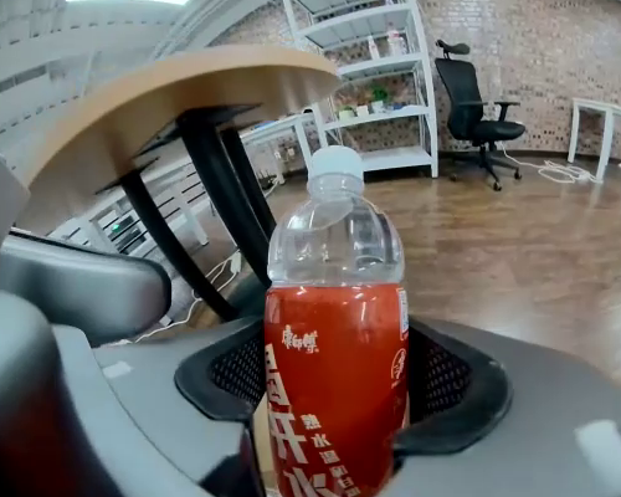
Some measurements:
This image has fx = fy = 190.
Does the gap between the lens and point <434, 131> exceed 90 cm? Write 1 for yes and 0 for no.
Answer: 1
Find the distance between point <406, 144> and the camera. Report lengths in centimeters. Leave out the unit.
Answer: 177.6
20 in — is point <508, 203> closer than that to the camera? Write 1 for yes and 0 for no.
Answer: 0
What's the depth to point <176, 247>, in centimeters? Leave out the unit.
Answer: 64.9
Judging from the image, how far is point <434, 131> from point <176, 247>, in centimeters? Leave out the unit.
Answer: 182.8
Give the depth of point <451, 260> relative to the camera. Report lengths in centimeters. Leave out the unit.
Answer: 71.2
